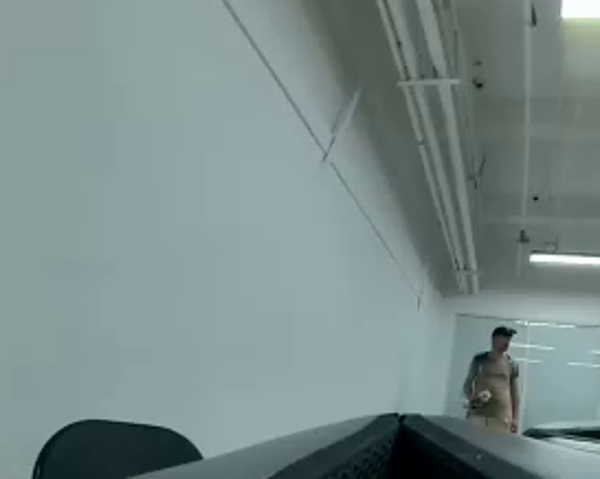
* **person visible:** Yes.
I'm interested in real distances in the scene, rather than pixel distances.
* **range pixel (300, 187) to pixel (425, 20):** 1.02 meters.
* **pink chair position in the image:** Not in frame.
